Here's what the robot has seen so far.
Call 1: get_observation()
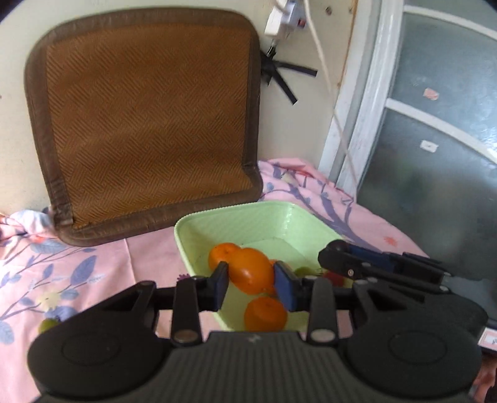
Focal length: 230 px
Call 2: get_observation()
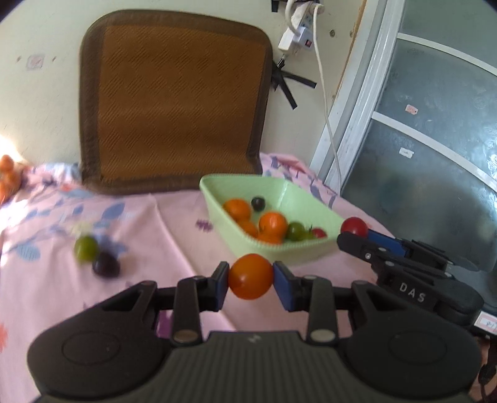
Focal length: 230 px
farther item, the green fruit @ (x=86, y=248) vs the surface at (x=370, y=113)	the surface at (x=370, y=113)
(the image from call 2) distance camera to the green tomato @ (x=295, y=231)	309 millimeters
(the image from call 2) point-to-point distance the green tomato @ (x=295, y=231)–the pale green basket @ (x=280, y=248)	95 millimeters
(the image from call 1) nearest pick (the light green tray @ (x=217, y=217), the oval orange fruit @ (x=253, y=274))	the oval orange fruit
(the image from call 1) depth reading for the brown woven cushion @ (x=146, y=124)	300 millimeters
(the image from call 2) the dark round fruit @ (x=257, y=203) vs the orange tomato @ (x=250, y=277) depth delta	231 millimeters
